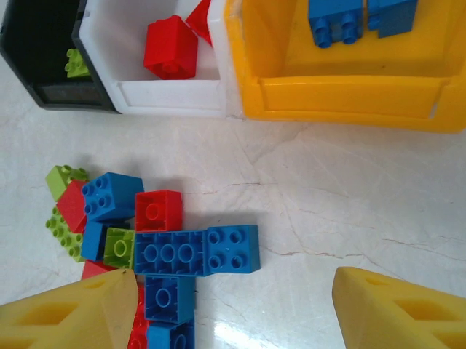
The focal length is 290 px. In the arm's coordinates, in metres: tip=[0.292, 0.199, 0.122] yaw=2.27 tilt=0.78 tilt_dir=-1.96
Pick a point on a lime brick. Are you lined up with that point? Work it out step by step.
Lime brick: pixel (60, 176)
Spot straight below the gripper: (302, 260)
Error right in the image: about -0.214 m
Error up in the image: about 0.073 m
Image right, in the arm's axes = (cos(yaw), sin(yaw)) = (cos(2.27), sin(2.27)) = (-0.644, 0.765)
Image up, in the arm's axes = (-sin(yaw), cos(yaw)) = (-0.765, -0.644)
Move = error right * image right + error up * image up = -0.214 * (-0.644, 0.765) + 0.073 * (-0.765, -0.644) = (0.082, -0.211) m
New position = tip + move = (0.292, 0.199) + (0.082, -0.211) = (0.374, -0.012) m
Distance to move = sqrt(0.082^2 + (-0.211)^2) = 0.226 m
Lined up (within 0.02 m)? 0.226 >= 0.02, so no
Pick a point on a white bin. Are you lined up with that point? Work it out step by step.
White bin: pixel (113, 27)
Spot straight below the gripper: (302, 260)
Error right in the image: about -0.119 m
Error up in the image: about 0.174 m
Image right, in the arm's axes = (cos(yaw), sin(yaw)) = (cos(2.27), sin(2.27)) = (-0.644, 0.765)
Image up, in the arm's axes = (-sin(yaw), cos(yaw)) = (-0.765, -0.644)
Move = error right * image right + error up * image up = -0.119 * (-0.644, 0.765) + 0.174 * (-0.765, -0.644) = (-0.056, -0.203) m
New position = tip + move = (0.292, 0.199) + (-0.056, -0.203) = (0.236, -0.004) m
Distance to move = sqrt((-0.056)^2 + (-0.203)^2) = 0.211 m
Lined up (within 0.02 m)? 0.211 >= 0.02, so no
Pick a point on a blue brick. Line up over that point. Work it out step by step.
Blue brick: pixel (111, 194)
Spot straight below the gripper: (302, 260)
Error right in the image: about -0.138 m
Error up in the image: about 0.049 m
Image right, in the arm's axes = (cos(yaw), sin(yaw)) = (cos(2.27), sin(2.27)) = (-0.644, 0.765)
Image up, in the arm's axes = (-sin(yaw), cos(yaw)) = (-0.765, -0.644)
Move = error right * image right + error up * image up = -0.138 * (-0.644, 0.765) + 0.049 * (-0.765, -0.644) = (0.051, -0.137) m
New position = tip + move = (0.292, 0.199) + (0.051, -0.137) = (0.343, 0.062) m
Distance to move = sqrt(0.051^2 + (-0.137)^2) = 0.146 m
Lined up already (within 0.02 m)? 0.146 >= 0.02, so no
